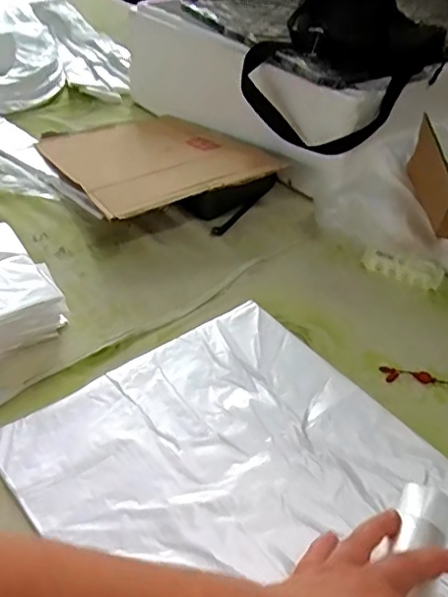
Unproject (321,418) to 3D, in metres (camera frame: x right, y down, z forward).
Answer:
(0.088, 0.109, 0.505)

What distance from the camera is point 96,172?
74.8 cm

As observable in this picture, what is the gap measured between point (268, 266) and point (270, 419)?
23.0 cm

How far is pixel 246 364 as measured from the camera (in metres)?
0.549

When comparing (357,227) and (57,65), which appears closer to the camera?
(357,227)

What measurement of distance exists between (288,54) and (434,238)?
11.52 inches

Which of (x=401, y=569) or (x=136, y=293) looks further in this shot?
(x=136, y=293)

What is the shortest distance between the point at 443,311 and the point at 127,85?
721mm

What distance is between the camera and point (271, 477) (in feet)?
1.493

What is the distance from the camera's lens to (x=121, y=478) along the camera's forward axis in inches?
17.43

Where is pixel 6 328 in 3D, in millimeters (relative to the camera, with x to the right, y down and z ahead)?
(-203, 28, 517)

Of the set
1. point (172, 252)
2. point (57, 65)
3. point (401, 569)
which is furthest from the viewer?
point (57, 65)

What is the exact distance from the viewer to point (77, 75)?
3.561ft

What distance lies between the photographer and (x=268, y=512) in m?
0.430

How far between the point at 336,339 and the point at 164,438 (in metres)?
0.223

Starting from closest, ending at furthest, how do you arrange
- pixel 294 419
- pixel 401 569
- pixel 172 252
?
pixel 401 569 → pixel 294 419 → pixel 172 252

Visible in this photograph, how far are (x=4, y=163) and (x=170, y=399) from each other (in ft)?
1.707

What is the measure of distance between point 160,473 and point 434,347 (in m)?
0.320

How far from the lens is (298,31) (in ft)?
2.499

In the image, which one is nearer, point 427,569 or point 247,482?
point 427,569

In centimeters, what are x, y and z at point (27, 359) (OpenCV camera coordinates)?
(-18.9, 5.8, 53.0)

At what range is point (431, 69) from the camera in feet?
2.503

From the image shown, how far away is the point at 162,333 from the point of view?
1.912ft
